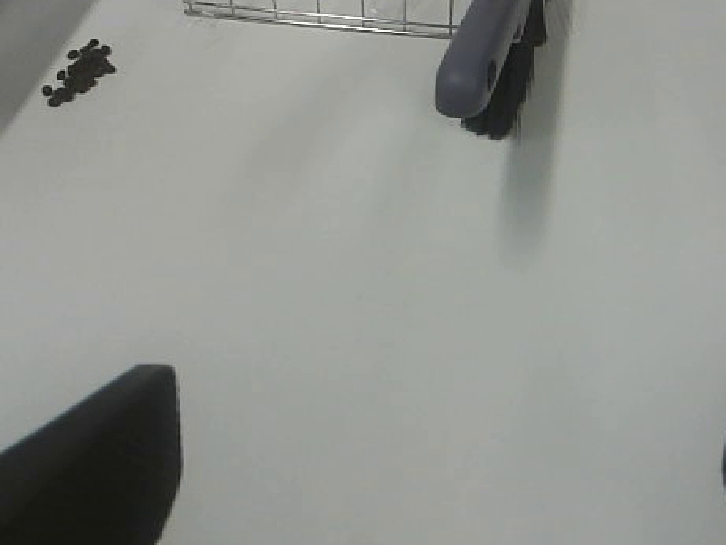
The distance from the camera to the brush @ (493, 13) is 43.8 centimetres.
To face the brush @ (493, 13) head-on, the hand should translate 2.9 centimetres to the right and 2.0 centimetres up.
